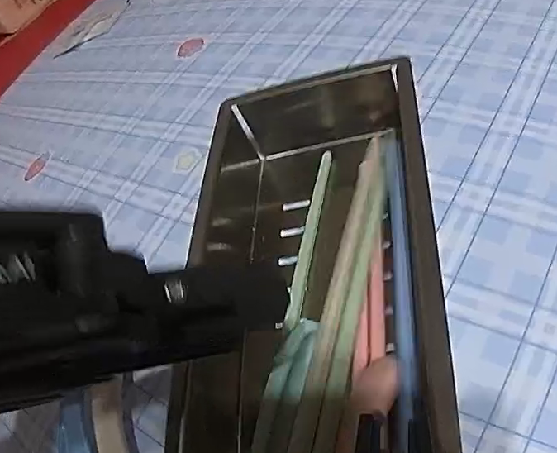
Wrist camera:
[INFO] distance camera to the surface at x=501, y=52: 0.27 m
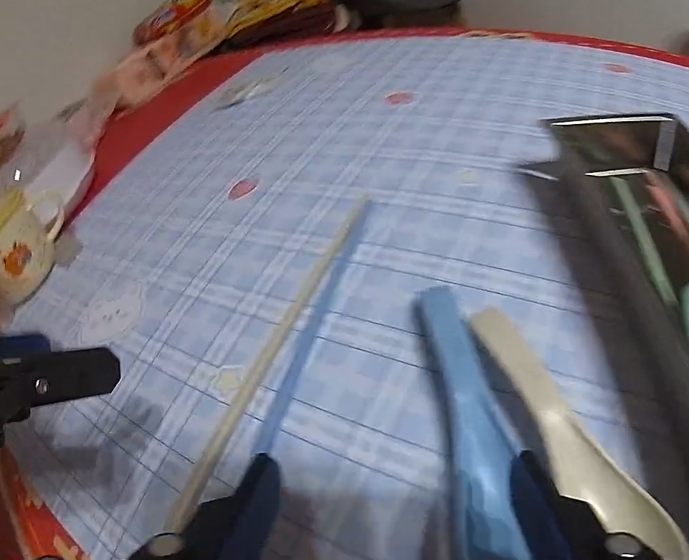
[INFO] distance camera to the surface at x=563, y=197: 0.24 m
